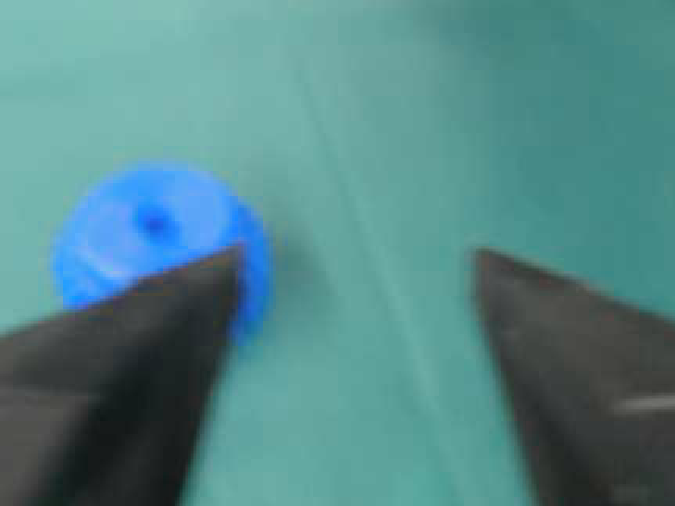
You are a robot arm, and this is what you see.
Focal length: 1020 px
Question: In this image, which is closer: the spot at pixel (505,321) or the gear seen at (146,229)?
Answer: the spot at pixel (505,321)

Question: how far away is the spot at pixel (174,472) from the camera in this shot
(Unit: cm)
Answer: 12.7 cm

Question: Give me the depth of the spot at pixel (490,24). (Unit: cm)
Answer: 53.5 cm

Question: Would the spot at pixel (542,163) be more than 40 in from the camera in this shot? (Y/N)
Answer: N

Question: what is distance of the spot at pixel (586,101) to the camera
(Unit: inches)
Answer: 19.4 in

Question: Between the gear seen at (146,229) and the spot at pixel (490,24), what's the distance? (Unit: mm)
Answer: 242 mm

